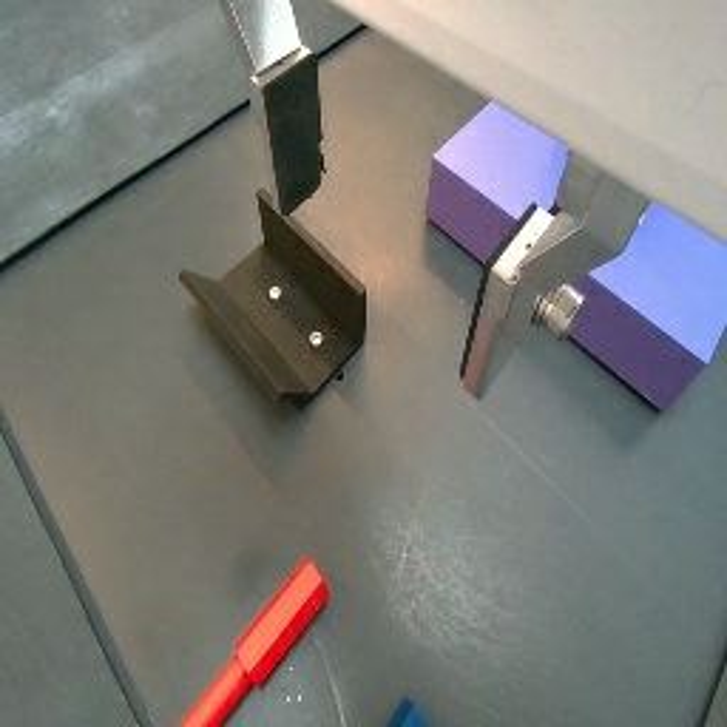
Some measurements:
Q: What depth would a depth sensor at the camera report for the point at 359,609? Tell me briefly.
A: I'd say 27.3 centimeters.
Q: What depth would a depth sensor at the camera report for the point at 387,186? Tell me briefly.
A: I'd say 44.3 centimeters.
Q: What depth would a depth sensor at the camera report for the point at 336,580? Tell me briefly.
A: I'd say 28.0 centimeters.
Q: What depth would a depth sensor at the camera report for the point at 660,643? Tell me briefly.
A: I'd say 26.5 centimeters.
Q: What depth would a depth sensor at the camera report for the point at 577,222? Tell me briefly.
A: I'd say 9.1 centimeters.
Q: What depth would a depth sensor at the camera report for the point at 447,489? Tell me briefly.
A: I'd say 30.7 centimeters.
